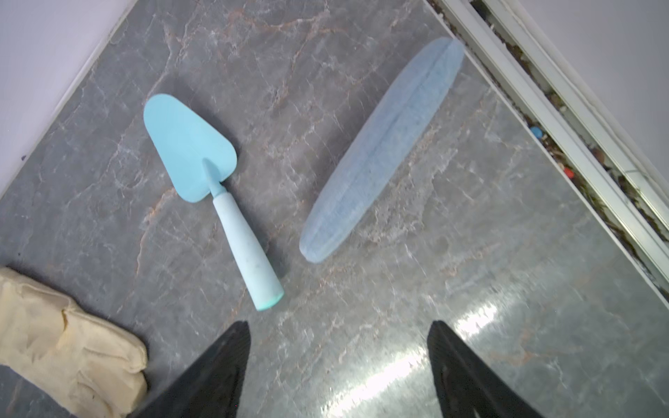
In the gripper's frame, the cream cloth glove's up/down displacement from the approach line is 7.4 in down.
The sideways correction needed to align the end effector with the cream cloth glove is 11.7 in left.
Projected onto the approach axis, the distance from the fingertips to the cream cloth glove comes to 4.1 in.
